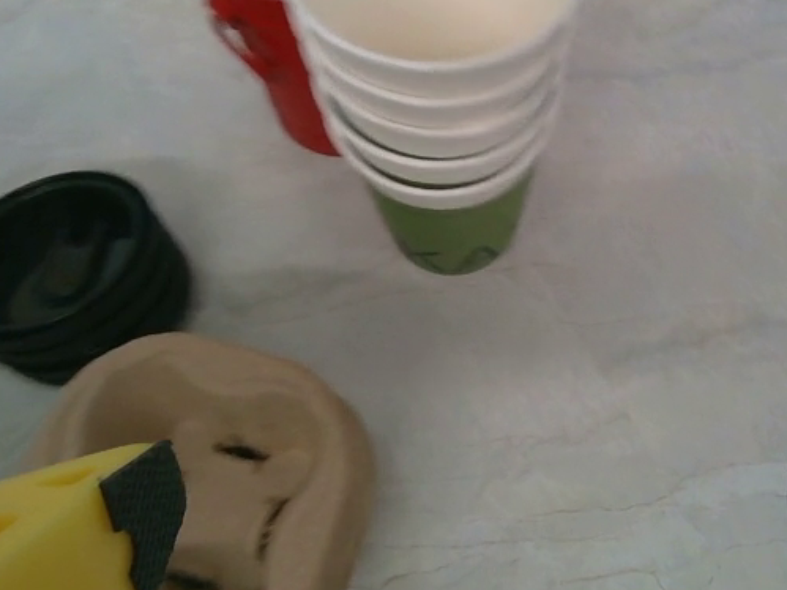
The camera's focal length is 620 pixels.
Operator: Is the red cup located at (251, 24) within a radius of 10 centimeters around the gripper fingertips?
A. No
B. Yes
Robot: A
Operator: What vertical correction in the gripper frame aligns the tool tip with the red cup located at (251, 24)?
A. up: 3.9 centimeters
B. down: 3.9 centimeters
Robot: A
